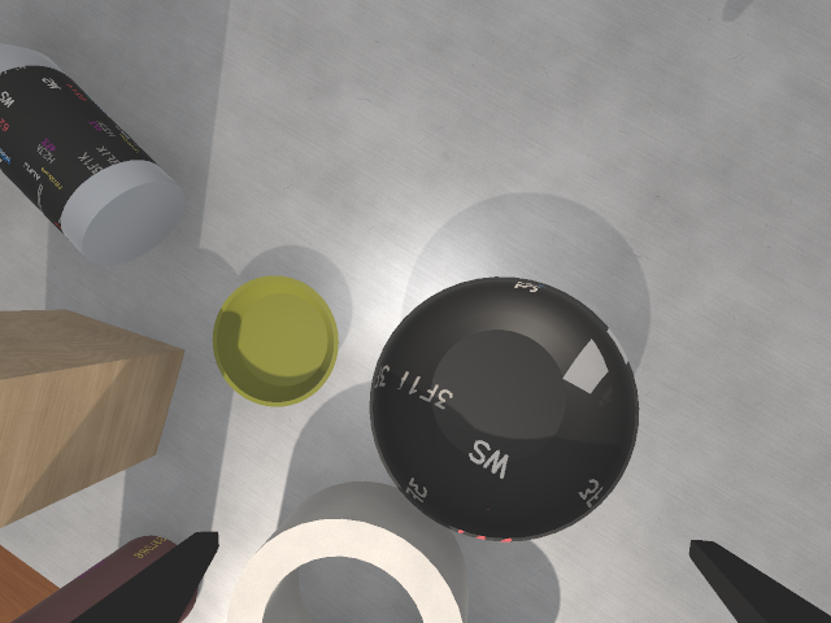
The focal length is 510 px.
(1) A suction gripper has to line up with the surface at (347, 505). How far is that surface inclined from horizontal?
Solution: Approx. 90 degrees
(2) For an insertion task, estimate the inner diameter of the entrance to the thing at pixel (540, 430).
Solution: Approx. 0.12 m
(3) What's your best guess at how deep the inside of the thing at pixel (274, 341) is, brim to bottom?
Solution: Approx. 0.01 m
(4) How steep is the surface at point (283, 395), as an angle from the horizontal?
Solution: Approx. 57 degrees
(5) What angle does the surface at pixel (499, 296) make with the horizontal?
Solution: Approx. 48 degrees
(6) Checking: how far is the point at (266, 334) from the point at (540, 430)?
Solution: Approx. 0.15 m
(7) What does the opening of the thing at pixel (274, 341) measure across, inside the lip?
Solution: Approx. 0.06 m
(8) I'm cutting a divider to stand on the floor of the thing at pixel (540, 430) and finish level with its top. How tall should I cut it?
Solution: Approx. 0.03 m
